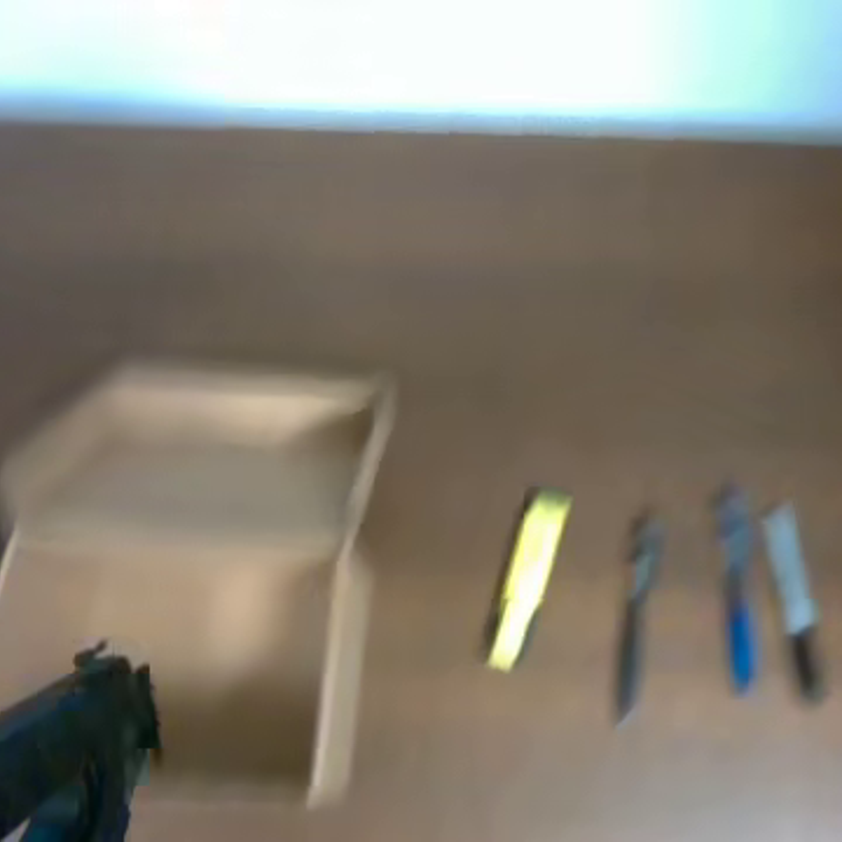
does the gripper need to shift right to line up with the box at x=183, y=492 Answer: Nope.
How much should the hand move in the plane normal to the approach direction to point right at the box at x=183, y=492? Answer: The alignment correction needed for the box at x=183, y=492 in gripper coordinates is 8.4 inches left and 6.7 inches down.
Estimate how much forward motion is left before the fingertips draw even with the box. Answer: The box lies ahead of the gripper tips, along the gripper axis, by 13.6 inches.
